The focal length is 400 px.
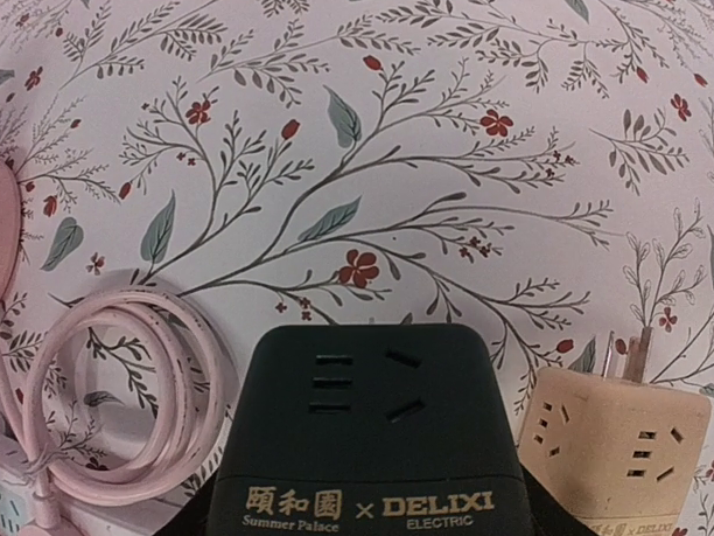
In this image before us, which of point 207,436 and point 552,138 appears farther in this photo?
point 552,138

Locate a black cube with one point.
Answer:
(375, 440)

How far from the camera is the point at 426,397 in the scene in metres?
0.073

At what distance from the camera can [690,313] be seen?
0.498 feet

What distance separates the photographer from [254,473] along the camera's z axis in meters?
0.060

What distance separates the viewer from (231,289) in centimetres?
15.9

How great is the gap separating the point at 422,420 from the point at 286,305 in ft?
0.325

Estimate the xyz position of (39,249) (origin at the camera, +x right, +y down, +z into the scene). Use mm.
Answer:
(-168, -9, 164)

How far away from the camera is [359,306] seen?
157mm

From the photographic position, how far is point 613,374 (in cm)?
15.0

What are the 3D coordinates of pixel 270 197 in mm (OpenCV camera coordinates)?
(-37, -29, 163)

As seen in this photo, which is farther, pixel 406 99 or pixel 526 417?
pixel 406 99

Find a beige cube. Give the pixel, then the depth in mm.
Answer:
(608,452), 95 mm

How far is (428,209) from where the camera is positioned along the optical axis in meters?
0.161

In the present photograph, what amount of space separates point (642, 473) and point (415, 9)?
0.728ft

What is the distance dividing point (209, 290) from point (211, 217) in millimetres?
31

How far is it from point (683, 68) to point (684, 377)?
0.186m

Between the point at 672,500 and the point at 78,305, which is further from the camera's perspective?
the point at 78,305

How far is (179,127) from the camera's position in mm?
169
